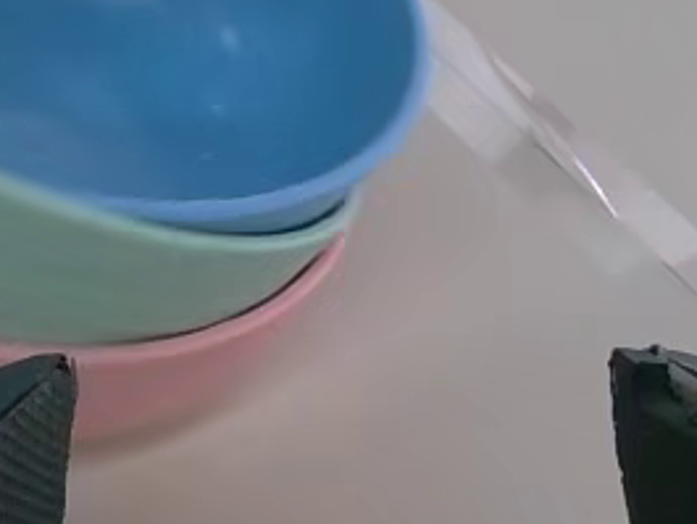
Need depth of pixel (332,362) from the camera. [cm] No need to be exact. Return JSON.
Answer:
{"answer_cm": 26}
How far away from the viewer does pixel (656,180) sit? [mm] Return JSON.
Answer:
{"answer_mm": 383}
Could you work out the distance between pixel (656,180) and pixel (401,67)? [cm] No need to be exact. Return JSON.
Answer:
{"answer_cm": 18}
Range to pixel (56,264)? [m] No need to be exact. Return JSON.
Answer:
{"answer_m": 0.16}
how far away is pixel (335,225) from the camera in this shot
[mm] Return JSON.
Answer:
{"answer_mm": 216}
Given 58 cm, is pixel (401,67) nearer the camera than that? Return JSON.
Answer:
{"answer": true}
